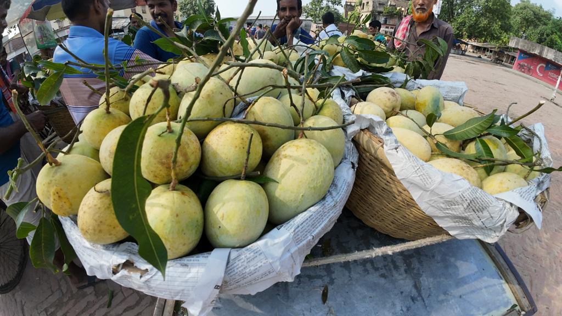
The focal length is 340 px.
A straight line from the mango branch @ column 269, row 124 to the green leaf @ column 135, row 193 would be 11.4 in long.
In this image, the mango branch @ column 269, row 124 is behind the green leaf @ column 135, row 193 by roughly 8.1 in.
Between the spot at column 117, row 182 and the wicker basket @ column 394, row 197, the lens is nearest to the spot at column 117, row 182.
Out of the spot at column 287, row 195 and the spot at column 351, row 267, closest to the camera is the spot at column 287, row 195.
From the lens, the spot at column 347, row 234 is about 38.5 in away.
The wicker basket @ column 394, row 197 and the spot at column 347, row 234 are 8.3 in apart.
